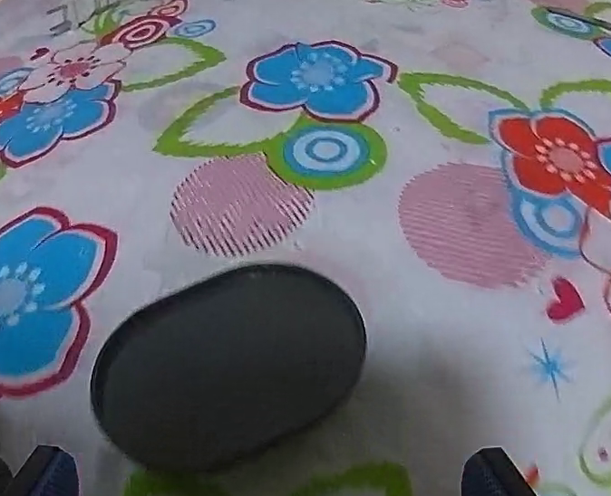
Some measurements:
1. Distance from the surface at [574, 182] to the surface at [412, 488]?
147mm.
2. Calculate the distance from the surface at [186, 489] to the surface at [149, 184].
128mm.
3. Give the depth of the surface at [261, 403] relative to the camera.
133mm.
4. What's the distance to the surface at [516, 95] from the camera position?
258mm.
